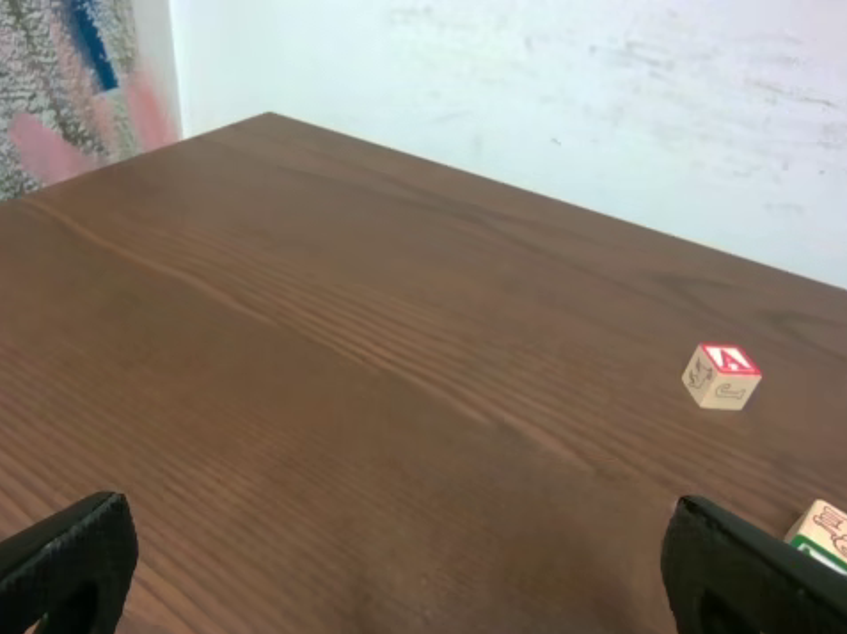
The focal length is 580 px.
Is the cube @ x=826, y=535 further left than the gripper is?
no
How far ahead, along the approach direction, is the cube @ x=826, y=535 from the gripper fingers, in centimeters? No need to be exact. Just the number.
12
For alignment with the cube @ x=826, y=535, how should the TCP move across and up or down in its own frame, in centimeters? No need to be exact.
20 right, then 13 down
